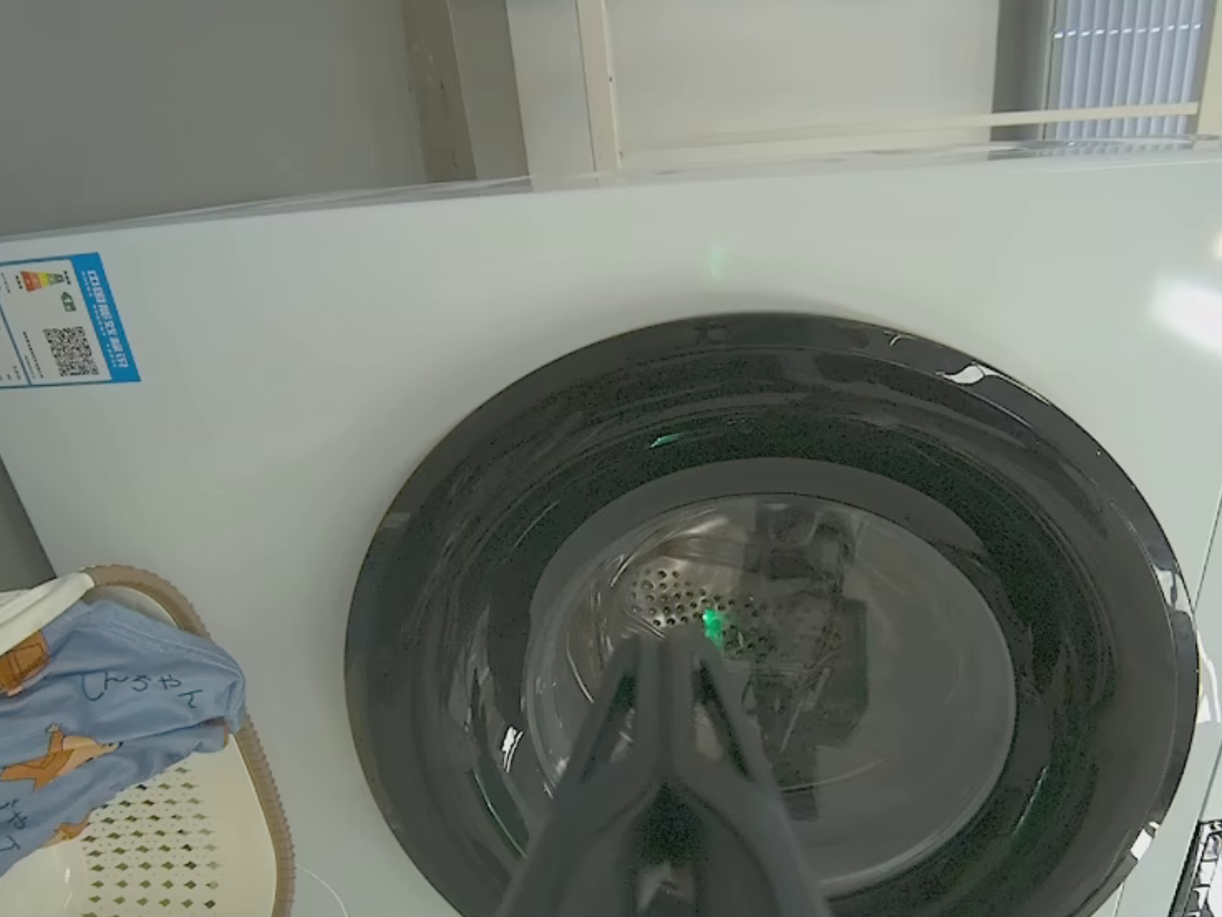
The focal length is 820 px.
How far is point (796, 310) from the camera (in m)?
0.369
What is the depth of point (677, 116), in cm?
96.3
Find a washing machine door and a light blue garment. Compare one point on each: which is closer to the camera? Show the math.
Washing machine door: at (1088, 632), depth ≈ 41.3 cm
Light blue garment: at (40, 748), depth ≈ 35.2 cm
Depths: 35.2 < 41.3
Closer: light blue garment
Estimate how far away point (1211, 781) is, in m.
0.495
